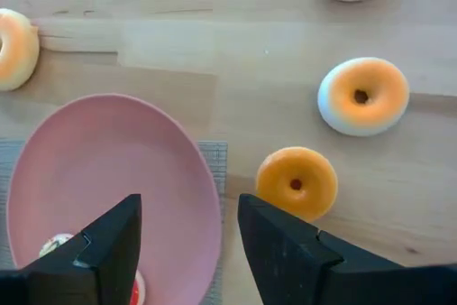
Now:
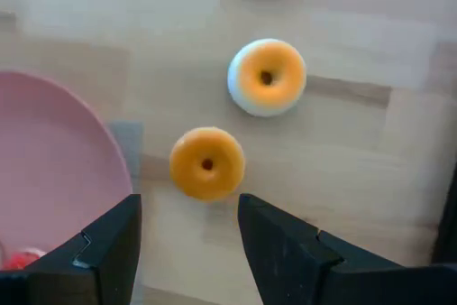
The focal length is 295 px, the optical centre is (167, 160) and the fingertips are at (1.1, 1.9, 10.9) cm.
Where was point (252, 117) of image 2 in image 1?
[346, 137]
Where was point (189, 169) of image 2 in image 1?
[277, 188]
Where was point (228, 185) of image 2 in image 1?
[319, 206]
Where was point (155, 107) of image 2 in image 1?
[242, 129]
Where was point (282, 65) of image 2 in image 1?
[380, 83]
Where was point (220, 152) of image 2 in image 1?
[309, 172]
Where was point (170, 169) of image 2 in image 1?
[257, 188]
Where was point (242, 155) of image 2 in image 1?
[334, 176]
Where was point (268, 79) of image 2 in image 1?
[363, 98]
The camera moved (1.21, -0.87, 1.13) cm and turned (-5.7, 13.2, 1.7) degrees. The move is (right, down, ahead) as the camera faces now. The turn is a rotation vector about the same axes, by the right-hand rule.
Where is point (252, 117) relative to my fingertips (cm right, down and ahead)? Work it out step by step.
Same point in image 1: (346, 137)
Lens distortion: small, but the point shifts too little to triangulate reliably
Estimated depth ~ 20.5 cm
Right of the camera = (x - centre x) * depth / focal length = (252 - 167) * 20.5 / 295 = 5.9 cm
Down from the camera = (y - centre y) * depth / focal length = (117 - 160) * 20.5 / 295 = -3.0 cm
Offset = (right, down, depth) - fingertips = (5.9, -3.0, 20.5) - (1.1, 1.9, 10.9) = (4.8, -4.9, 9.6) cm
Would the fingertips close on that exact spot? no
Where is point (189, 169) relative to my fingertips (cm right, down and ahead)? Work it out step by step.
Same point in image 1: (277, 188)
Lens distortion: small
Without the rotation = (277, 188) rotated by (5.7, -13.2, -1.7) degrees = (205, 156)
Disparity in x = 205 - 189 = 16 px
Pixels from centre = 205 - 167 = 38 px
Depth = (focal length * move right - pixels from centre * move ahead) / disparity = (295 * 1.21 - 38 * 1.13) / 16 = (356.95 - 42.94) / 16 = 314.01 / 16 = 19.6 cm
Right of the camera = (x - centre x) * depth / focal length = (189 - 167) * 19.6 / 295 = 1.5 cm
Down from the camera = (y - centre y) * depth / focal length = (169 - 160) * 19.6 / 295 = 0.6 cm
Offset = (right, down, depth) - fingertips = (1.5, 0.6, 19.6) - (1.1, 1.9, 10.9) = (0.4, -1.3, 8.7) cm
Would the fingertips close on that exact spot? no
